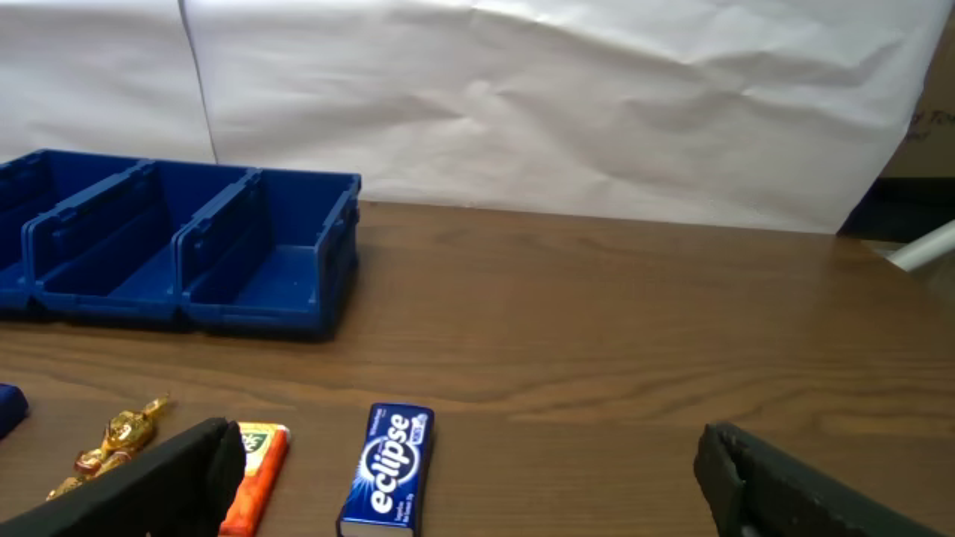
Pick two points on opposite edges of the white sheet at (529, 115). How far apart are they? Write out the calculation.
Real span ≈ 80.6 cm
Edges: (209, 115), (907, 115)
Apparent span = 907 − 209 = 698 px
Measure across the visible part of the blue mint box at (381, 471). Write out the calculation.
Real span ≈ 3.5 cm
Edges: (357, 468), (423, 477)
Apparent span = √((423 − 357)² + (477 − 468)²) = 67 px
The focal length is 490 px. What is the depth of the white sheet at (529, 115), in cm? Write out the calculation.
Depth = focal length × real span / apparent span = 490 × 80.6 / 698 = 56.6 cm
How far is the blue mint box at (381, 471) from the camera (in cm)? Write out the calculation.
Depth = focal length × real span / apparent span = 490 × 3.5 / 67 = 25.6 cm
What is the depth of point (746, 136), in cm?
57.0
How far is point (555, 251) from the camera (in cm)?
52.9
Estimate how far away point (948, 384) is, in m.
0.391
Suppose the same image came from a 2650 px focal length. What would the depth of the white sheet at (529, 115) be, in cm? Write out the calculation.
Depth = focal length × real span / apparent span = 2650 × 80.6 / 698 = 306.0 cm
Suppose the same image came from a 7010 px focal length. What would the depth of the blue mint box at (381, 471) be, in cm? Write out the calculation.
Depth = focal length × real span / apparent span = 7010 × 3.5 / 67 = 366.2 cm
